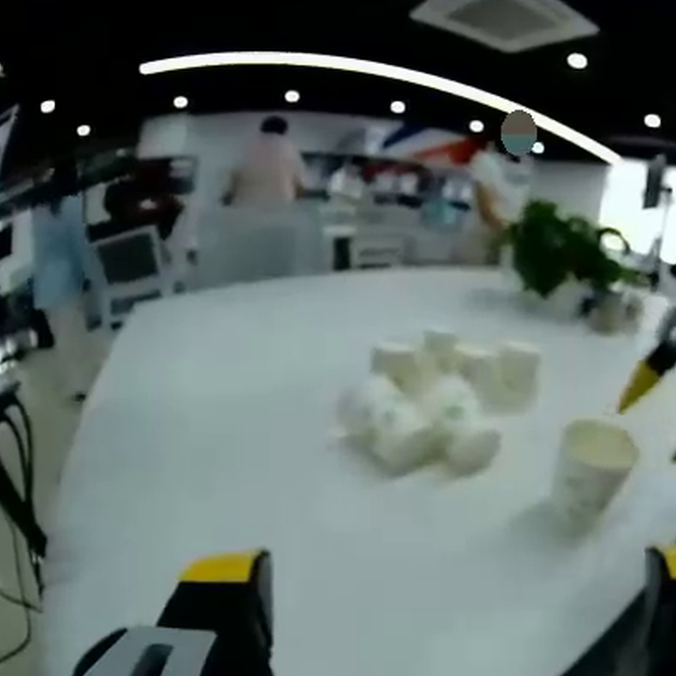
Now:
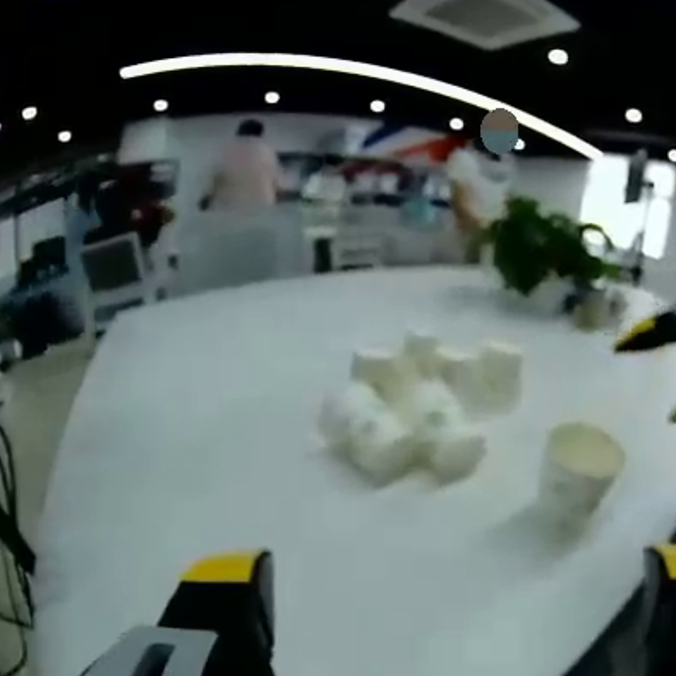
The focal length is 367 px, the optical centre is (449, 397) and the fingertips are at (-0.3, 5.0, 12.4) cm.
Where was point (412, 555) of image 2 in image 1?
[425, 544]
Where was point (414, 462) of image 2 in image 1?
[431, 454]
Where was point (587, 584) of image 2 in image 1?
[595, 581]
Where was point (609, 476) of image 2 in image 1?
[624, 472]
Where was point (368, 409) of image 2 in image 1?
[387, 401]
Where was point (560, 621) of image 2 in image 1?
[565, 619]
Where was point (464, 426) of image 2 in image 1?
[480, 420]
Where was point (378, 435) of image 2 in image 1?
[397, 427]
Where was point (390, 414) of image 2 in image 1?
[409, 406]
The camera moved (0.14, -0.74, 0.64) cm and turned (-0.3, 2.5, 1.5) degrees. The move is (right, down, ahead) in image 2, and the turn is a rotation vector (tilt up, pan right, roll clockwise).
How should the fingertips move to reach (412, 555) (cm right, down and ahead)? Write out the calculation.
Same point in image 1: (425, 544)
Lens distortion: too large to triangulate
Depth ≈ 27.0 cm
Right of the camera ≈ -2.9 cm
Down from the camera ≈ 12.4 cm
Offset = (right, down, depth) − fingertips = (-2.9, 12.4, 27.0) − (-0.3, 5.0, 12.4) = (-2.6, 7.4, 14.6) cm
Would closing now pinch that exact spot? no
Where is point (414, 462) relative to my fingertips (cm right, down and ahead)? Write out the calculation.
Same point in image 1: (431, 454)
Lens distortion: small
With the camera's turn undone = (431, 454) rotated by (0.3, -2.5, -1.5) degrees = (416, 453)
Disparity in y = 453 − 462 = -9 px, too small to triangulate
Depth ≈ 35.0 cm
Right of the camera = (x − centre x) × depth ÷ focal length = (414 − 449) × 35.0 ÷ 367 = -3.3 cm
Down from the camera = (y − centre y) × depth ÷ focal length = (462 − 397) × 35.0 ÷ 367 = 6.2 cm
Offset = (right, down, depth) − fingertips = (-3.3, 6.2, 35.0) − (-0.3, 5.0, 12.4) = (-3.0, 1.2, 22.6) cm
Would closing now pinch that exact spot? no
